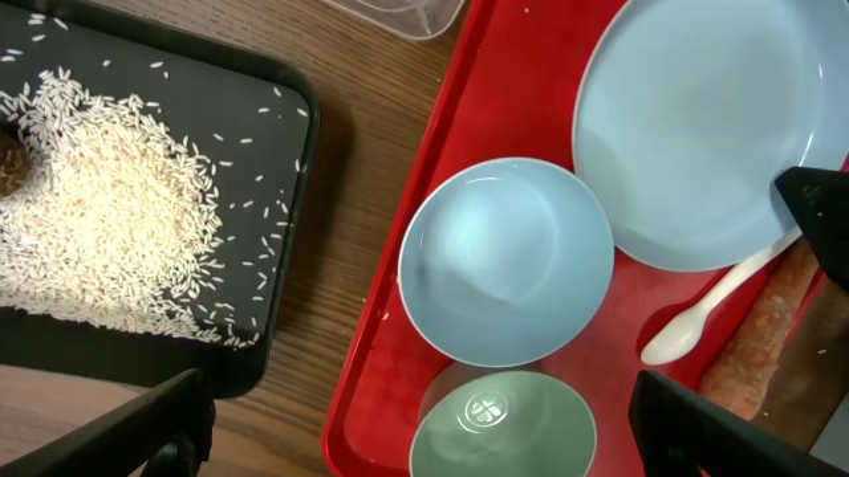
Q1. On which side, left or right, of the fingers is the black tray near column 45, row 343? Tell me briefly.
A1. From what I can see, left.

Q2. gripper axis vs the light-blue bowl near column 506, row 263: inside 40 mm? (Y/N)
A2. N

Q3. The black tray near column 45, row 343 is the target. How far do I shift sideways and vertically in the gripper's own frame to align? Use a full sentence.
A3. It's 215 mm left and 87 mm down in the gripper's frame.

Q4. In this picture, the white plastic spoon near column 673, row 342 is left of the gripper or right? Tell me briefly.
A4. Pretty sure it's right.

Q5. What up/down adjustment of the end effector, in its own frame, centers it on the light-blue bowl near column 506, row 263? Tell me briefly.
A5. The gripper should go 64 mm down.

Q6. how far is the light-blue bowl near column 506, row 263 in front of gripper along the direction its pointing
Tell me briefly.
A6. The light-blue bowl near column 506, row 263: 174 mm.

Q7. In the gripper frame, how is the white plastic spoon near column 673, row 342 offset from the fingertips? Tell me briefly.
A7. Go 177 mm right, 128 mm down and 172 mm forward.

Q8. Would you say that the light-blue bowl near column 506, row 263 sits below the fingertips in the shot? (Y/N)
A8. N.

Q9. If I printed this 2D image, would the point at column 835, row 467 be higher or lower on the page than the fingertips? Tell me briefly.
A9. The point at column 835, row 467 is lower in the 2D image.

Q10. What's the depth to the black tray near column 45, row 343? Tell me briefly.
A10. Close to 242 mm.

